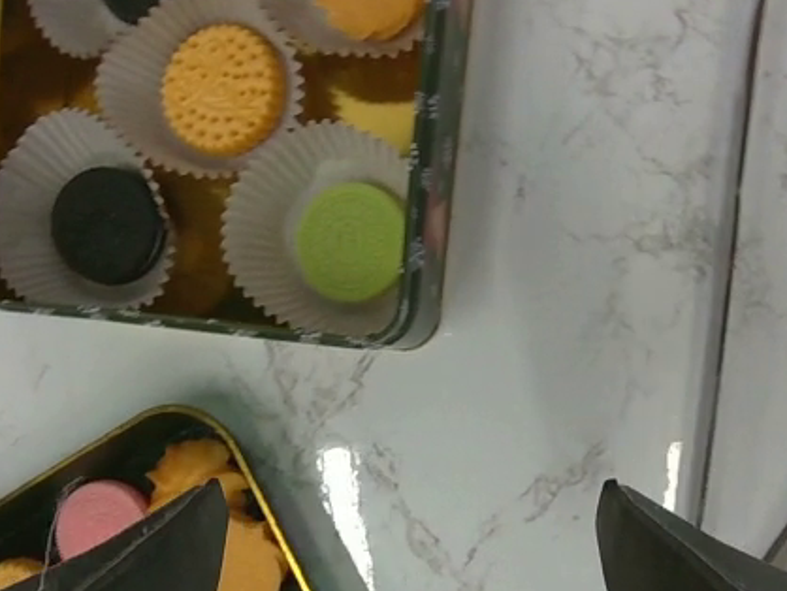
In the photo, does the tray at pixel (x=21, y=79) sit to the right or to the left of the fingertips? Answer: left
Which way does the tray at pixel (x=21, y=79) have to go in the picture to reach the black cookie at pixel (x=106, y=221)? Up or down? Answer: down
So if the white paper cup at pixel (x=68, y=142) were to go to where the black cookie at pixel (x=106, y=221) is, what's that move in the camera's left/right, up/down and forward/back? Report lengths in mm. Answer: right 14 mm, down 30 mm and forward 3 mm
